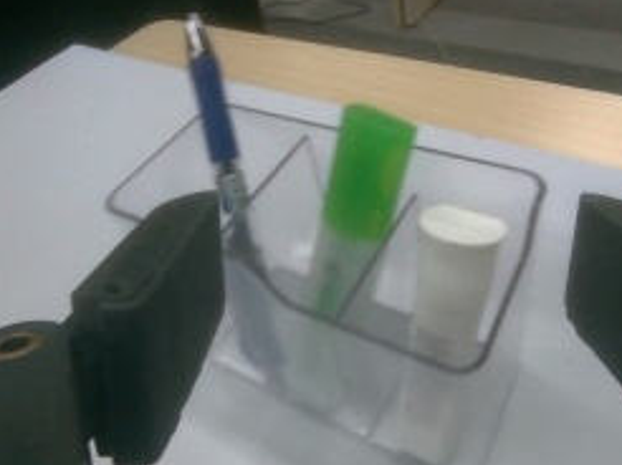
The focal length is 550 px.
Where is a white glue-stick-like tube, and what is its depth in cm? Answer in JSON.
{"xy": [463, 233], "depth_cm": 16.7}
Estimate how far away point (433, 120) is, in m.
0.387
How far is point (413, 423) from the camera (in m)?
0.174
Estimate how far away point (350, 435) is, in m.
0.215
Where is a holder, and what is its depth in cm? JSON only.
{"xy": [340, 362], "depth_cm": 16.9}
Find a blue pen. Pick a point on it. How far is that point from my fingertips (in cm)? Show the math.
Where the fingertips would meet: pixel (388, 222), depth ≈ 11.2 cm
Blue pen: pixel (243, 264), depth ≈ 15.8 cm
Ahead = object depth - fingertip depth = 15.8 - 11.2 = 4.6 cm
Right of the fingertips ≈ -3.8 cm
Down from the fingertips ≈ 1.5 cm
Straight-line distance = sqrt(ahead^2 + right^2 + down^2) = sqrt(4.6^2 + (-3.8)^2 + 1.5^2) = 6.2 cm
